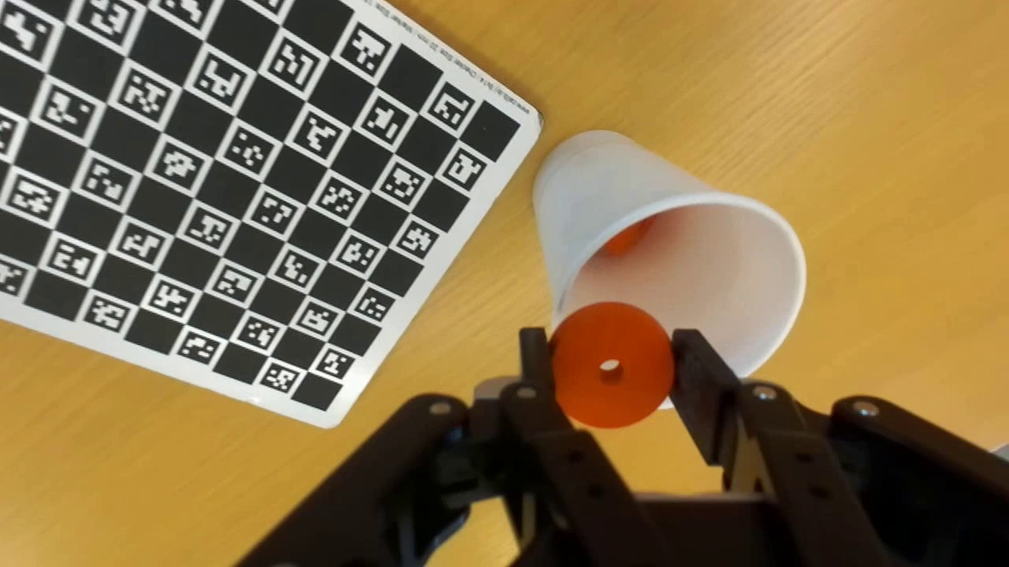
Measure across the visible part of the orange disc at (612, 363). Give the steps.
Actual span ≈ 3.5 cm
Edge pixels: (605, 303), (620, 426)
Span in the image = sqrt((620 - 605)^2 + (426 - 303)^2) = 124 px
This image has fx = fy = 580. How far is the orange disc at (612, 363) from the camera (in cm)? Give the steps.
Depth = focal length * actual span / span in the image = 580 * 3.5 / 124 = 16.4 cm
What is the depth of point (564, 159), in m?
0.249
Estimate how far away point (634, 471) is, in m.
0.417
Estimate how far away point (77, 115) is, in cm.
21.7
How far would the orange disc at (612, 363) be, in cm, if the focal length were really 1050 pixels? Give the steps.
Depth = focal length * actual span / span in the image = 1050 * 3.5 / 124 = 29.6 cm
